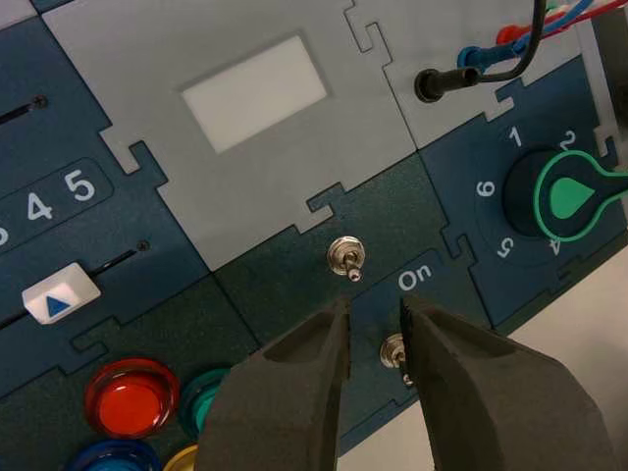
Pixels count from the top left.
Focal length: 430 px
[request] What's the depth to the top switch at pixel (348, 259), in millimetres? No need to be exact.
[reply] Approximately 183 mm.
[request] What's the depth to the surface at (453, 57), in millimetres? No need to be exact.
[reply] Approximately 183 mm.
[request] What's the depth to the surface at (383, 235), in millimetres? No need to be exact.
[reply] Approximately 189 mm.
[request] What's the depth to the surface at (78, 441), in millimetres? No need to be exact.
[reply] Approximately 167 mm.
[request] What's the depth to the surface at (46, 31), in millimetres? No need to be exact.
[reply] Approximately 143 mm.
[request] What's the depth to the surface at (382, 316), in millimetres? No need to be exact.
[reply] Approximately 195 mm.
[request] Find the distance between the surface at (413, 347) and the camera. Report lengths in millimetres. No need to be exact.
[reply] Approximately 121 mm.
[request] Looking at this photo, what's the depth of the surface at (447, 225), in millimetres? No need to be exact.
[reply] Approximately 197 mm.
